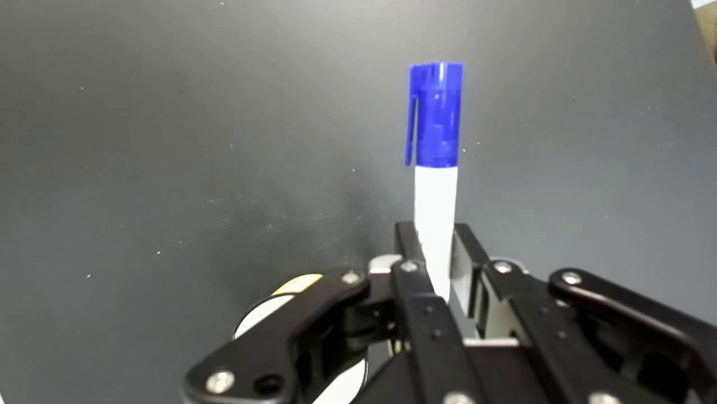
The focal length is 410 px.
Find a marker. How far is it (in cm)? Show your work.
Pixel: (437, 77)
Edges: (414, 179), (456, 182)
Apparent size = √((456 − 414)² + (182 − 179)²) = 42 px
Physical size ≈ 1.6 cm
Distance from the camera = focal length × physical size / apparent size = 410 × 1.6 / 42 = 15.6 cm
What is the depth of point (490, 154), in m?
0.348
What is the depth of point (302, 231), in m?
0.360
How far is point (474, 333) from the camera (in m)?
0.354
